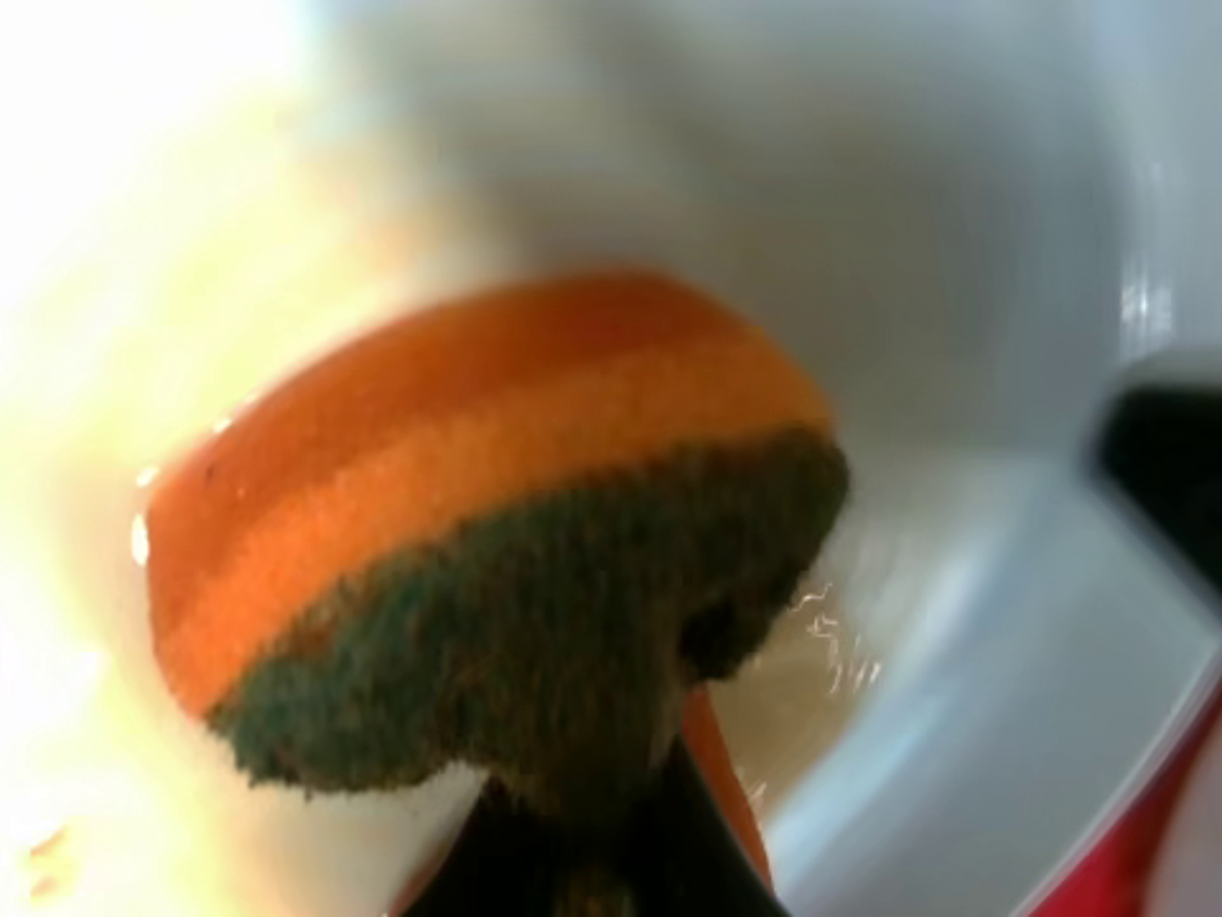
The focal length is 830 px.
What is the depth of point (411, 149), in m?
0.067
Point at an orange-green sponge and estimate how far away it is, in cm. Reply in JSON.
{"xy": [477, 513], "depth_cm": 7.1}
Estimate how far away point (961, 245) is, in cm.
9.3
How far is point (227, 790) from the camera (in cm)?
8.7
